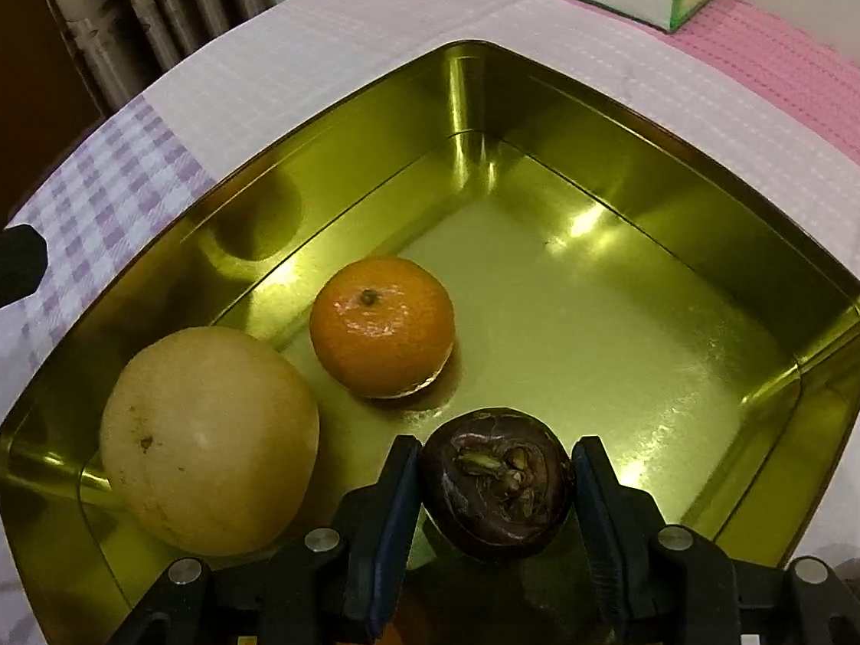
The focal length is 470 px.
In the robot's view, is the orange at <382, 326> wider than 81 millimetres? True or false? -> false
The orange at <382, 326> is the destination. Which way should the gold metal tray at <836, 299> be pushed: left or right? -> left
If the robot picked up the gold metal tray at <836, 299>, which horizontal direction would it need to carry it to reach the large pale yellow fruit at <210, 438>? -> left
